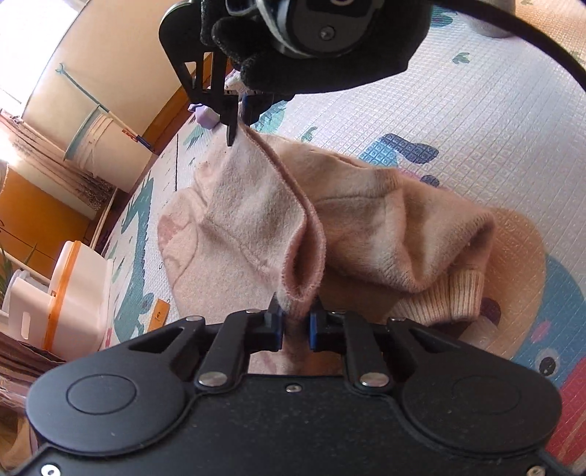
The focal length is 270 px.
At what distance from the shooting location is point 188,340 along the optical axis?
0.251ft

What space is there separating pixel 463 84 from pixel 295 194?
7.73 inches

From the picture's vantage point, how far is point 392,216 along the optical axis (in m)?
0.146

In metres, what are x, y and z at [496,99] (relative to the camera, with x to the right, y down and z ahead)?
(0.169, -0.114, 0.158)

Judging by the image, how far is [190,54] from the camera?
147 millimetres

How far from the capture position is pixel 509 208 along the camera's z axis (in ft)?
0.422

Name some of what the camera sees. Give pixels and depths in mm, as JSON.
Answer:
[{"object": "patterned play mat", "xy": [476, 109], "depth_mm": 170}, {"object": "beige-pink knitted sweater", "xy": [366, 227], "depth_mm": 153}, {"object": "ribbed cuff", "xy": [454, 297], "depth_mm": 118}]

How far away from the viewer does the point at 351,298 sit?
158mm

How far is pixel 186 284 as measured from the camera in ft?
0.906

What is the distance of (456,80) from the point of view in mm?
195

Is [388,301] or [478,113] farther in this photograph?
[478,113]

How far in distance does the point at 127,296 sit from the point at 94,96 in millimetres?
1431

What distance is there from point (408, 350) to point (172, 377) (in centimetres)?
6.6

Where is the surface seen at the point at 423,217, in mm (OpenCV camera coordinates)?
(71, -10, 139)

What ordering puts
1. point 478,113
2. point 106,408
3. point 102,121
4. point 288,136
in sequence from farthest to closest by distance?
point 102,121, point 288,136, point 478,113, point 106,408

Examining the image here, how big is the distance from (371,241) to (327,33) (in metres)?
0.111

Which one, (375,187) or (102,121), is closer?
(375,187)

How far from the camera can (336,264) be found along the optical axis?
158 millimetres
